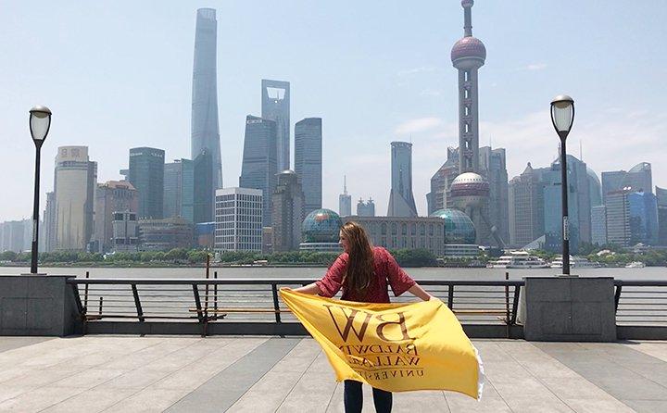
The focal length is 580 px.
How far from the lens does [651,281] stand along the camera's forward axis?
12414 mm

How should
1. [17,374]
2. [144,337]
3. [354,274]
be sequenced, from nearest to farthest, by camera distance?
[354,274] → [17,374] → [144,337]

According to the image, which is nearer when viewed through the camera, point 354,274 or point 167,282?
point 354,274

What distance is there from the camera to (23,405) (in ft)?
23.5

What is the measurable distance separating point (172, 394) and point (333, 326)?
3.46 metres

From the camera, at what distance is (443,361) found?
17.0ft

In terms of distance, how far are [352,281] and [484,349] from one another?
6739 mm

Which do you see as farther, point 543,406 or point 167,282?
point 167,282

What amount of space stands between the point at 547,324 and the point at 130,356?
27.4 feet

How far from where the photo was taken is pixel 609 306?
12.1 metres

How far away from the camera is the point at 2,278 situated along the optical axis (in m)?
13.2

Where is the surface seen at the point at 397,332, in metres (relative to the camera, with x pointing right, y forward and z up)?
(0.59, 5.27, -1.15)

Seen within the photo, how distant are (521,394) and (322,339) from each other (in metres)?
3.67

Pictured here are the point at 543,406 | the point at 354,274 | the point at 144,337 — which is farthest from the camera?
the point at 144,337

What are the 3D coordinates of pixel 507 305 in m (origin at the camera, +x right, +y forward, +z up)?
(3.88, 12.94, -2.20)

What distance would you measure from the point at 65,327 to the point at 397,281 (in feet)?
33.2

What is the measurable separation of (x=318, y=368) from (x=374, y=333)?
4.54 meters

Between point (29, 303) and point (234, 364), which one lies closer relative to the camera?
point (234, 364)

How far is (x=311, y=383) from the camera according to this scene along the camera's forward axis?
8.37 m

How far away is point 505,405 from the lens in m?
7.23

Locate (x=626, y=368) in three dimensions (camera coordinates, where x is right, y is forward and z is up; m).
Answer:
(4.78, 9.43, -2.63)

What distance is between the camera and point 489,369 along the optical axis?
9.41 metres

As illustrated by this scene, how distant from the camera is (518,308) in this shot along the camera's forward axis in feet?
42.2
